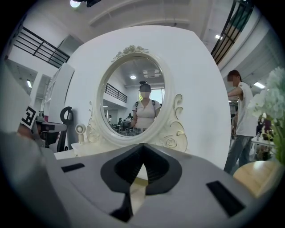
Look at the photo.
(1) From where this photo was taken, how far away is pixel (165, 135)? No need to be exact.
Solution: Pixel (165, 135) sits about 12 in away.
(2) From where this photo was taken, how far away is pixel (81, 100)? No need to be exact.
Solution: Pixel (81, 100) sits about 20 in away.
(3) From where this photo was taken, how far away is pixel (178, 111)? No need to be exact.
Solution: Pixel (178, 111) sits about 11 in away.
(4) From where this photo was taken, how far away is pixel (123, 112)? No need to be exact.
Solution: Pixel (123, 112) sits about 17 in away.
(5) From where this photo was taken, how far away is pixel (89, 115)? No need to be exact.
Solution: Pixel (89, 115) sits about 17 in away.
